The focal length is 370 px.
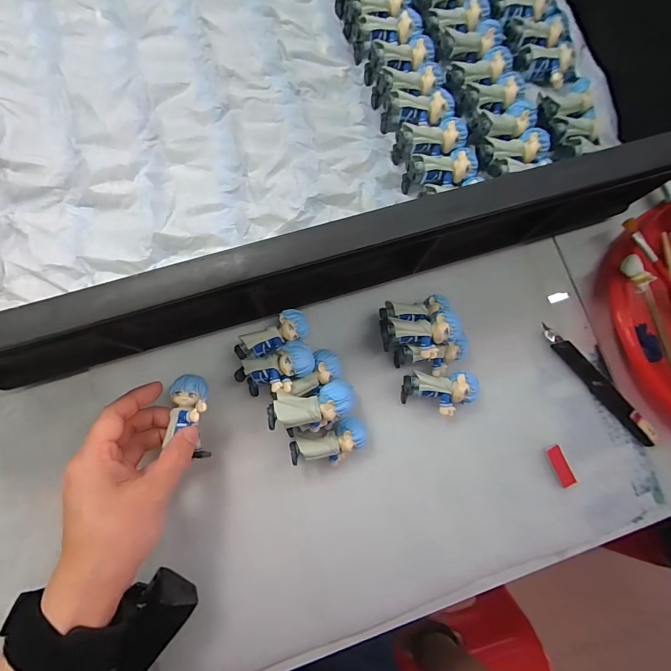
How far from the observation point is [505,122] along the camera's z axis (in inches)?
12.24

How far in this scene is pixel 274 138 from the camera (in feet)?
1.043

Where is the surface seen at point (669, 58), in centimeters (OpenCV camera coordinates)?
(25.1, -20.9, 28.5)

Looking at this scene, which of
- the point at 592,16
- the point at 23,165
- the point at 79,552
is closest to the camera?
the point at 79,552

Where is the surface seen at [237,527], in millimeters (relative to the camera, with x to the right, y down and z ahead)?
(-81, 159, 309)

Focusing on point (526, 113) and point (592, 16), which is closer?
point (526, 113)

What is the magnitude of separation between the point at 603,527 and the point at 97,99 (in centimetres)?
56.4

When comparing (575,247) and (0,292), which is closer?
(0,292)

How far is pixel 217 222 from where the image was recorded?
30.5 cm

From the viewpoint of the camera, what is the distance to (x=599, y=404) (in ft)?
1.105

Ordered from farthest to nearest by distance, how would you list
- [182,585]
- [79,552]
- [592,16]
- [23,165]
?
[592,16] > [23,165] > [182,585] > [79,552]

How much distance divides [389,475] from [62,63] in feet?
1.465

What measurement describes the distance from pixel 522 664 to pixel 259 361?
66.7cm

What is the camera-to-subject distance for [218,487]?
12.16 inches

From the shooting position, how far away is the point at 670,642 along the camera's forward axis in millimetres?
937

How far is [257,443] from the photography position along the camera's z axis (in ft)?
1.036

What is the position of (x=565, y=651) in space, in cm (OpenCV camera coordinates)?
(68.0, 93.4, 111.8)

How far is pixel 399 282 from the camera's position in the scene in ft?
1.133

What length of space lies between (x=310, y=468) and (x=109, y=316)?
0.196 m

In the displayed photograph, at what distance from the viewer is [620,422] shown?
0.337m

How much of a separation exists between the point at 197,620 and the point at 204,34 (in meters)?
0.497

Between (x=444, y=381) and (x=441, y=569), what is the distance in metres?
0.152

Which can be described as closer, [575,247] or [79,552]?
[79,552]
